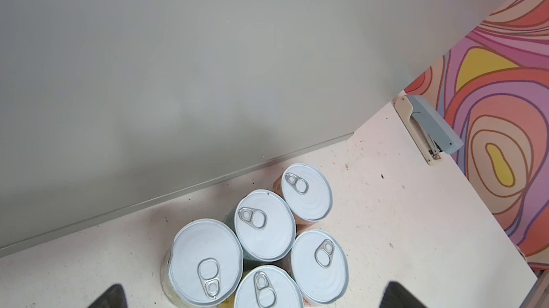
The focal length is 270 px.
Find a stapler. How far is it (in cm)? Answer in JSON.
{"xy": [434, 136], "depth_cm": 56.6}
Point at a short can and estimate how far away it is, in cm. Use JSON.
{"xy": [200, 272], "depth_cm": 25.9}
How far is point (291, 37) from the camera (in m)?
0.180
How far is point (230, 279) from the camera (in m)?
0.266
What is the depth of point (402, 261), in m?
0.432
